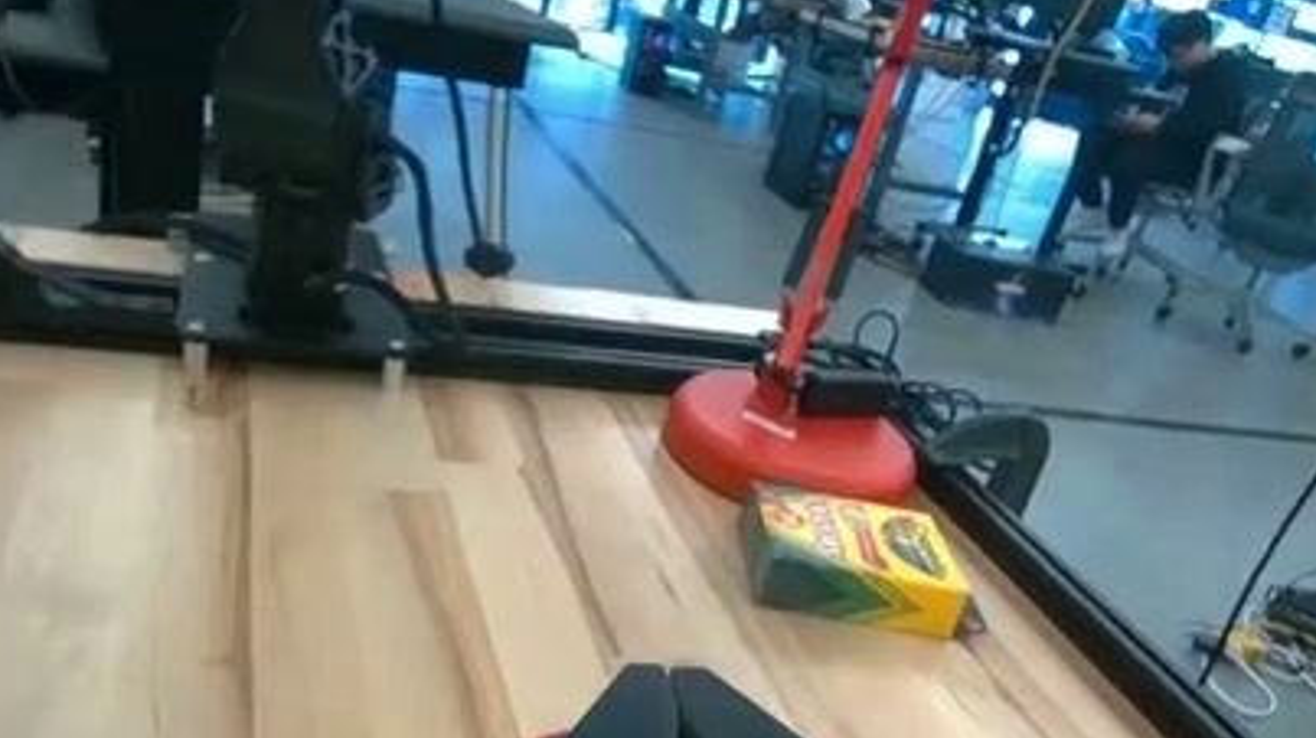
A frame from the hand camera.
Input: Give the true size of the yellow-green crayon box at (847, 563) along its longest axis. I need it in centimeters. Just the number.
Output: 10.6
